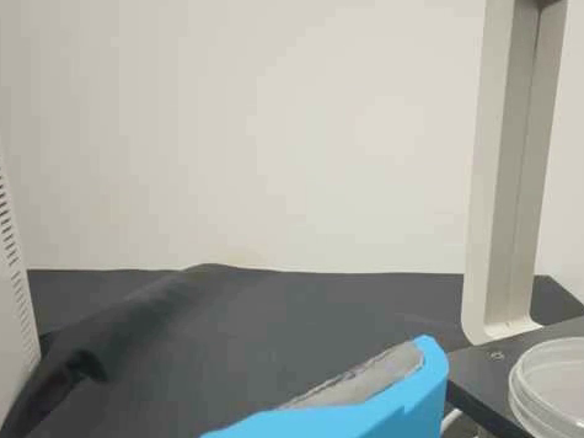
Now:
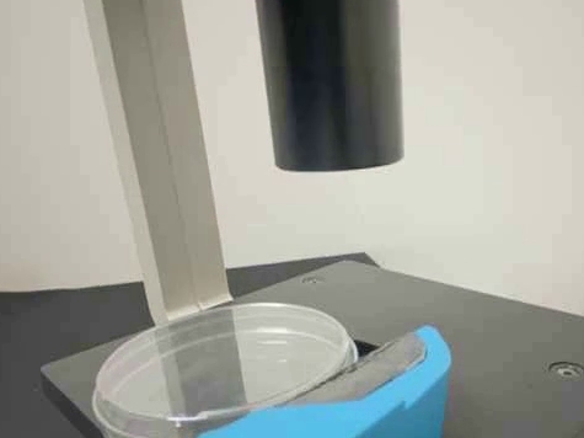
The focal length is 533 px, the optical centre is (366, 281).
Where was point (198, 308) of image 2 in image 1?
[508, 327]
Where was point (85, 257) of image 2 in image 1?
[292, 249]
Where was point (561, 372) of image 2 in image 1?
out of view
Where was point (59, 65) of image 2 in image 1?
[308, 82]
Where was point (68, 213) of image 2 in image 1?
[287, 209]
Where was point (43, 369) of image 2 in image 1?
hidden
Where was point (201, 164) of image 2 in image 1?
[538, 203]
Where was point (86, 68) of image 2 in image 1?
[329, 86]
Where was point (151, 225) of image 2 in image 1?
[492, 251]
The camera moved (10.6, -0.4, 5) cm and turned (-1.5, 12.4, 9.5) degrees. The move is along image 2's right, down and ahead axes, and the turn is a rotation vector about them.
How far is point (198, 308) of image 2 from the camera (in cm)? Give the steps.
Match in image 1: (508, 327)
Lens distortion: small
Corrected for the turn = (508, 327) rotated by (1.5, -12.4, -9.5) degrees = (394, 298)
Disparity in x = 394 − 198 = 196 px
Pixels from centre = 394 − 366 = 28 px
Depth = (focal length × move right − pixels from centre × move ahead) / disparity = (533 × 10.6 − 28 × 5) / 196 = (5649.8 − 140) / 196 = 5509.8 / 196 = 28.1 cm
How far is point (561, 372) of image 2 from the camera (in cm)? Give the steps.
Match in image 1: out of view, so can't triangulate
Depth ≈ 17.1 cm
